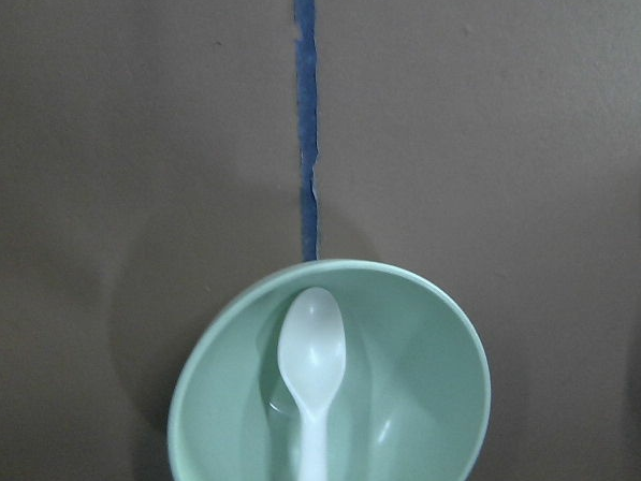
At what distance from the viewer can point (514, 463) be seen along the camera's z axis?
0.299m

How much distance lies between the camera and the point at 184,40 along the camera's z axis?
208mm

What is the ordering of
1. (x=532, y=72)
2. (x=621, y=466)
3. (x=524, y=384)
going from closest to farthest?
(x=532, y=72)
(x=524, y=384)
(x=621, y=466)

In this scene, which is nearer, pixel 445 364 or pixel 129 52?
pixel 129 52

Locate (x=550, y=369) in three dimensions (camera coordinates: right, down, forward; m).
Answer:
(0.135, 0.076, 0.291)

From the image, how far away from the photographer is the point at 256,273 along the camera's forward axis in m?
0.236

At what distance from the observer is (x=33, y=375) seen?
0.720 feet

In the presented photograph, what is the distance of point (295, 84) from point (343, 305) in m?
0.103

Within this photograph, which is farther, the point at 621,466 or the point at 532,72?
the point at 621,466

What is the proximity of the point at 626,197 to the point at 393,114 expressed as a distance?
15.0 cm

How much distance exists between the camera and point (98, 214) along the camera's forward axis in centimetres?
21.3

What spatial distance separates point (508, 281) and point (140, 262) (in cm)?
19.0

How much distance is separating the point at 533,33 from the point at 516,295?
0.136 metres

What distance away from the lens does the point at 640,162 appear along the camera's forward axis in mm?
279

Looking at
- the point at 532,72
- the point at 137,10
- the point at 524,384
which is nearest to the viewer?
the point at 137,10

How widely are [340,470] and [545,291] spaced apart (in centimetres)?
14.9

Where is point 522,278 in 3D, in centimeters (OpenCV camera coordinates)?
(11.1, 2.1, 27.4)

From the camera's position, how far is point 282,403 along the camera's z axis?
243 mm

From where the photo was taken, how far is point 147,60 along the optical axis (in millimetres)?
206

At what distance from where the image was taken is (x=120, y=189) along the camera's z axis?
21.3 cm

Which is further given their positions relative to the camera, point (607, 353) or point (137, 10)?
point (607, 353)

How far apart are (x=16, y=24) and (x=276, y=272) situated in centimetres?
14.5

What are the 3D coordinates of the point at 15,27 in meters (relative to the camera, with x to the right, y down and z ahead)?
(-0.117, -0.082, 0.192)
